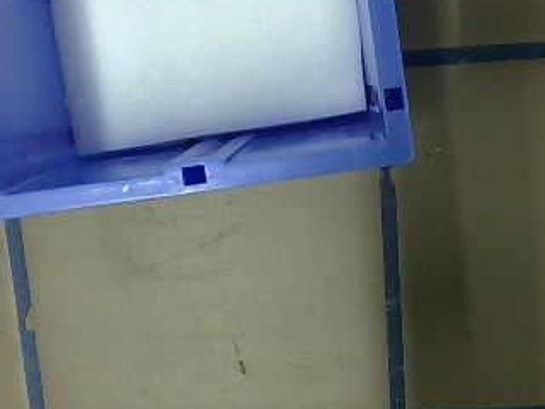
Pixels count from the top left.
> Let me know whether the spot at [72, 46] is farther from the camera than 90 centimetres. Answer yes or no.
no
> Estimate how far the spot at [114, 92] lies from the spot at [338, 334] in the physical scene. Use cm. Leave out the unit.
21.4
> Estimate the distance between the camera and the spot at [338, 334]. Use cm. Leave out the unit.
53.4
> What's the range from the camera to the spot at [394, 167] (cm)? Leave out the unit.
51.1
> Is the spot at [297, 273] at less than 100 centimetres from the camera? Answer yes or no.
yes
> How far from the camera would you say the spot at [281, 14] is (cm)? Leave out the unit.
46.1
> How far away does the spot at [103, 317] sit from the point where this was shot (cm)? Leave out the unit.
54.9
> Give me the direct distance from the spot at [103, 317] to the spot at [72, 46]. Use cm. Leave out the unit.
18.5
